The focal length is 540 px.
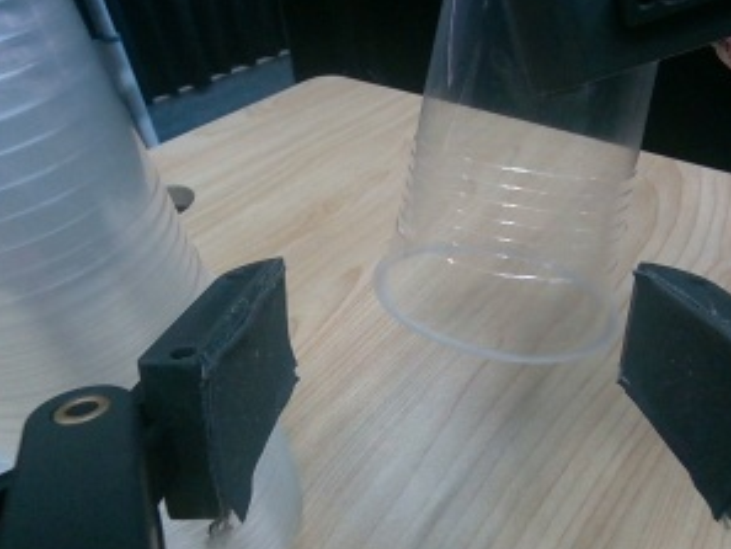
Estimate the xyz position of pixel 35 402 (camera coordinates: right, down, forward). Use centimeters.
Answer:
(-6.6, 2.6, 11.3)

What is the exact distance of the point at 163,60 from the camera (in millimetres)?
2163

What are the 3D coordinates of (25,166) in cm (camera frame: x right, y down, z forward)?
(-5.6, -1.8, 9.3)

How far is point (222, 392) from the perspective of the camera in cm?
7.4

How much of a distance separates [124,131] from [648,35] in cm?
10.3

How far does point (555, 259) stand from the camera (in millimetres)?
119

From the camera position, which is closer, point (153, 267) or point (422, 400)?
point (153, 267)

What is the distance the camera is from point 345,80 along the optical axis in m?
0.544

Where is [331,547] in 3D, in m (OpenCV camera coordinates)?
(-0.012, 0.096, 0.187)

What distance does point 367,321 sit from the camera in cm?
27.2

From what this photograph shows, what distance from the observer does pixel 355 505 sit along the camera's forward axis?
197 mm

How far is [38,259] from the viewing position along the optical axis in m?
0.100

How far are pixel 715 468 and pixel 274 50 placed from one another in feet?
8.669

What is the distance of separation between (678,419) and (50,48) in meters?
0.121

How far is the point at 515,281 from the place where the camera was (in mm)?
121

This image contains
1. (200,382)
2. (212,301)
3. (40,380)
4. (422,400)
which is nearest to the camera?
(200,382)

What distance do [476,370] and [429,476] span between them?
0.057 meters

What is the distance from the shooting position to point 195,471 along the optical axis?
0.071 m

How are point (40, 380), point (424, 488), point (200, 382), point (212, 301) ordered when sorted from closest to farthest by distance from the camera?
point (200, 382) < point (212, 301) < point (40, 380) < point (424, 488)

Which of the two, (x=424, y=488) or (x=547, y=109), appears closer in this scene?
(x=547, y=109)

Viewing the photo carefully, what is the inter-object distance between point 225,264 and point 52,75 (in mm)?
231

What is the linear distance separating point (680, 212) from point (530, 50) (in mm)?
272

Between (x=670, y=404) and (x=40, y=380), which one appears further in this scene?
(x=40, y=380)
